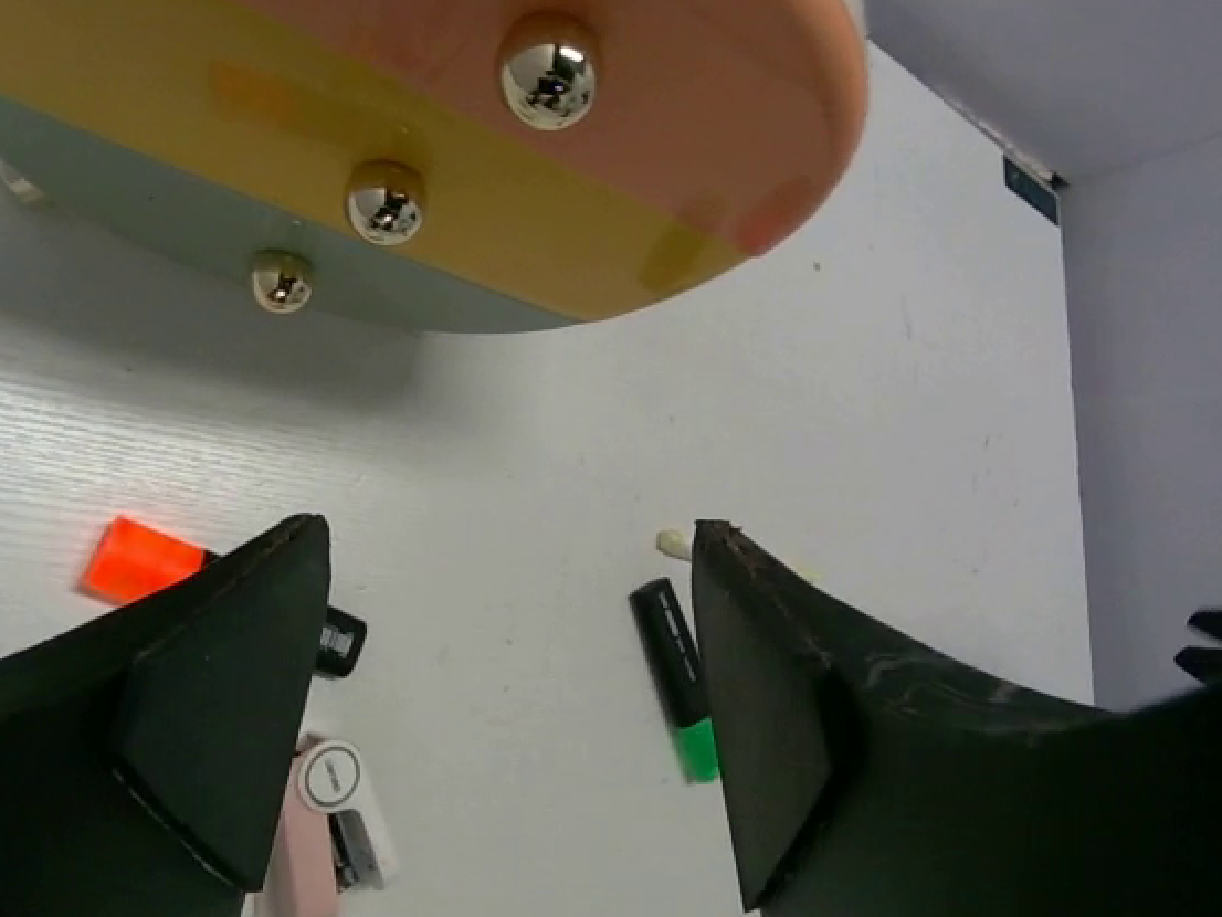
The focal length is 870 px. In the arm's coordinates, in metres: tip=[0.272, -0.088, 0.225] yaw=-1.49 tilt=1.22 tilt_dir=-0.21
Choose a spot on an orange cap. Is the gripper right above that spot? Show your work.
Orange cap: at (140, 562)
Spot straight below the gripper: (162, 589)
Offset right in the image ≈ -0.012 m
Offset up in the image ≈ 0.008 m
Image right, in the arm's axes = (cos(yaw), sin(yaw)) = (cos(-1.49), sin(-1.49)) = (0.081, -0.997)
Image up, in the arm's axes = (-sin(yaw), cos(yaw)) = (0.997, 0.081)
Move = offset right · image right + offset up · image up = -0.012 · (0.081, -0.997) + 0.008 · (0.997, 0.081) = (0.007, 0.013) m
Goal = tip + move = (0.272, -0.088) + (0.007, 0.013) = (0.279, -0.075) m
Distance to move = √(0.007² + 0.013²) = 0.015 m
Lined up (within 0.02 m)? 0.015 < 0.02, so yes
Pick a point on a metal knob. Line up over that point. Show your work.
Metal knob: at (546, 56)
Spot straight below the gripper: (162, 589)
Offset right in the image ≈ 0.004 m
Offset up in the image ≈ 0.094 m
Image right, in the arm's axes = (cos(yaw), sin(yaw)) = (cos(-1.49), sin(-1.49)) = (0.081, -0.997)
Image up, in the arm's axes = (-sin(yaw), cos(yaw)) = (0.997, 0.081)
Move = offset right · image right + offset up · image up = 0.004 · (0.081, -0.997) + 0.094 · (0.997, 0.081) = (0.094, 0.004) m
Goal = tip + move = (0.272, -0.088) + (0.094, 0.004) = (0.366, -0.084) m
Distance to move = √(0.094² + 0.004²) = 0.094 m
Lined up before the move (within 0.02 m)? 0.094 ≥ 0.02, so no
